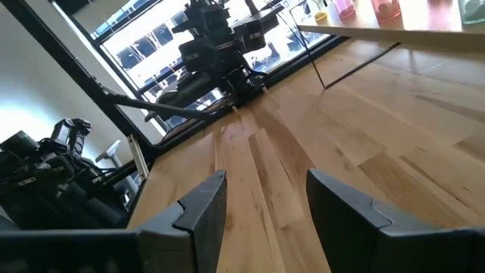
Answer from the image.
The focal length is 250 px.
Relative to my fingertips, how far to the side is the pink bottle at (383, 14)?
Right: 136 mm
